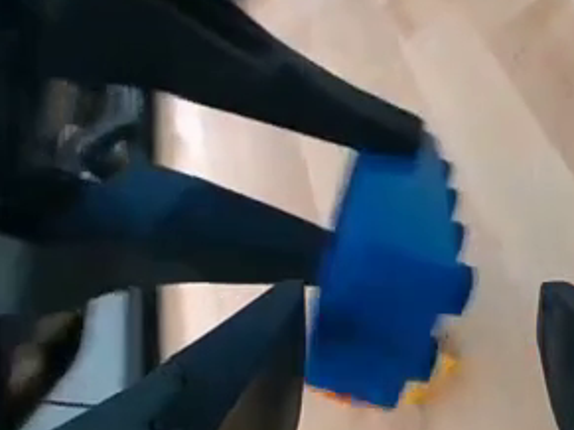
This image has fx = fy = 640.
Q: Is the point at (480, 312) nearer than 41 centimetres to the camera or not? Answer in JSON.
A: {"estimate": true}
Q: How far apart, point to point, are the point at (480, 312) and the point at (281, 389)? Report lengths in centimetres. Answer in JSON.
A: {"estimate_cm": 22.0}
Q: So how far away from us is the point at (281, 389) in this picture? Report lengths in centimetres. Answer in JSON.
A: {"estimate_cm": 8.3}
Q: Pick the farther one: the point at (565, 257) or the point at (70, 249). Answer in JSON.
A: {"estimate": "point at (565, 257)"}
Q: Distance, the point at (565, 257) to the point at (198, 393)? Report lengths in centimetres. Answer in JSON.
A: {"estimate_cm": 23.1}
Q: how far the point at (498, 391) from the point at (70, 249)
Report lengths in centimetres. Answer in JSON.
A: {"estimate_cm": 19.2}
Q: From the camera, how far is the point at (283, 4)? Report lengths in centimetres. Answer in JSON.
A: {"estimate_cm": 54.3}
